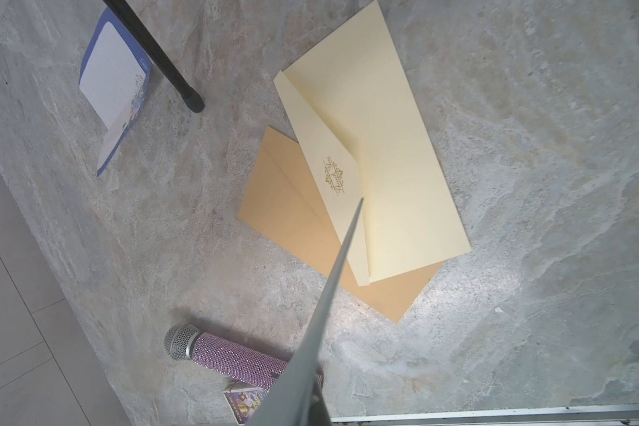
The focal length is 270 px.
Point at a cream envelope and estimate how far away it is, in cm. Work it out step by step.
Location: (344, 90)
Endpoints: (310, 169), (424, 125)
Span in the image = √((424 − 310)² + (169 − 125)²) = 122 px
Actual span ≈ 11.3 cm
Depth = focal length × actual span / span in the image = 270 × 11.3 / 122 = 25.0 cm
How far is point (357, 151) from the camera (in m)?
0.27
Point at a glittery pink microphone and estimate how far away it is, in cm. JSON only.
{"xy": [242, 363], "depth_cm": 35.8}
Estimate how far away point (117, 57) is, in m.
0.35
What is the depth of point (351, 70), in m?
0.25
